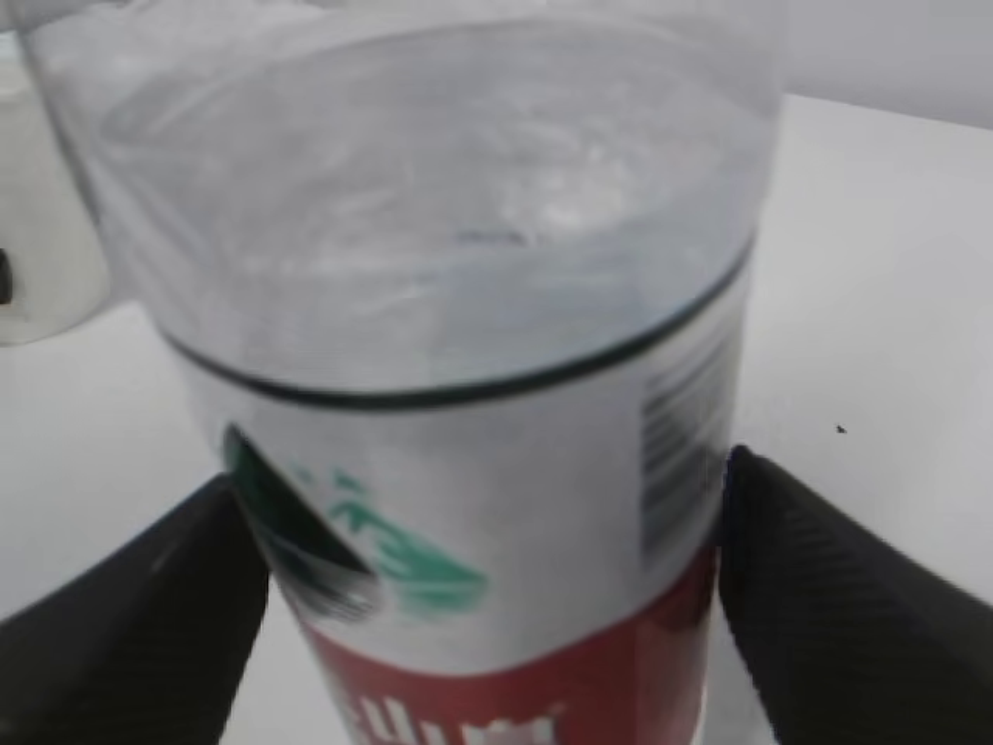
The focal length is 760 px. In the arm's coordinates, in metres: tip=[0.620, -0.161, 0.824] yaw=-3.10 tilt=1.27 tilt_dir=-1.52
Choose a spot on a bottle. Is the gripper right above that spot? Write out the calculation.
Bottle: at (432, 239)
Where the gripper would land: (502, 694)
Gap right in the picture ≈ -0.025 m
Gap up in the picture ≈ 0.196 m
Picture right, in the arm's axes = (cos(yaw), sin(yaw)) = (cos(-3.10), sin(-3.10)) = (-0.999, -0.042)
Picture up, in the arm's axes = (-sin(yaw), cos(yaw)) = (0.042, -0.999)
Move = gap right * picture right + gap up * picture up = -0.025 * (-0.999, -0.042) + 0.196 * (0.042, -0.999) = (0.033, -0.195) m
Goal = tip + move = (0.620, -0.161) + (0.033, -0.195) = (0.653, -0.356) m
Length of the move = sqrt(0.033^2 + (-0.195)^2) = 0.198 m
Lined up (within 0.02 m)? 0.198 >= 0.02, so no
